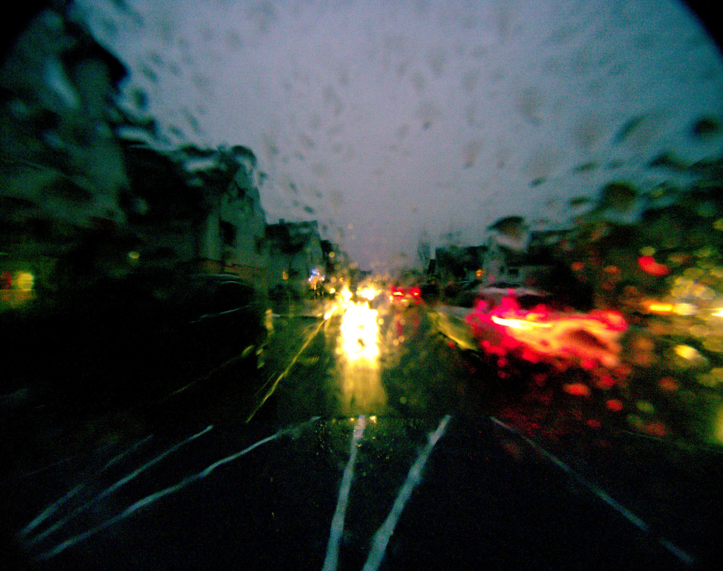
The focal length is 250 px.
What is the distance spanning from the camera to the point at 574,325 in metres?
3.35

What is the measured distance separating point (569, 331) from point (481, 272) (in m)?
53.8

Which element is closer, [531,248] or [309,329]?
[309,329]

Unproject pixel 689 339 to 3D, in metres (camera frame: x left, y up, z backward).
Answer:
(-6.22, -0.98, -4.83)

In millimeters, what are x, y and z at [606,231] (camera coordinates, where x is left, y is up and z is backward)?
(-7362, 1709, -7685)

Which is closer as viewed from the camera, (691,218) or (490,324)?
(490,324)

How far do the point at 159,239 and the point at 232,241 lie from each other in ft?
10.9

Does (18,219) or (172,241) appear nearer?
(18,219)

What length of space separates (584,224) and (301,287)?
92.9ft

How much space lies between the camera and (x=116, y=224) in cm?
685

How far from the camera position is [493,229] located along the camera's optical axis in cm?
3836

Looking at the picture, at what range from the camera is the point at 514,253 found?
115 ft

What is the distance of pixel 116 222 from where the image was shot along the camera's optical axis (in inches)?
270

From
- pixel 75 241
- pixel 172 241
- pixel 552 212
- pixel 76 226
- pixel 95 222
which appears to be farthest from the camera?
pixel 172 241

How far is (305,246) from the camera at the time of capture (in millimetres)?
31321

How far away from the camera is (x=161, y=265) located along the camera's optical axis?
1201 cm

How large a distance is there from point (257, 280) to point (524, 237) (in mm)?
37107

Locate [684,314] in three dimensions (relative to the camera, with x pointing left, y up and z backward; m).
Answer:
(-6.34, -0.53, -5.00)

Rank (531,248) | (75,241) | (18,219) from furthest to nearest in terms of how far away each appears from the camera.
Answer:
(531,248)
(75,241)
(18,219)

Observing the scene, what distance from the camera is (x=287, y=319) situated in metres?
12.0

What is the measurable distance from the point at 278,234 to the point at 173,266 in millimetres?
23856

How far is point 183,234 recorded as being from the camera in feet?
39.1

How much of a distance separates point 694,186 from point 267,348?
2900 cm
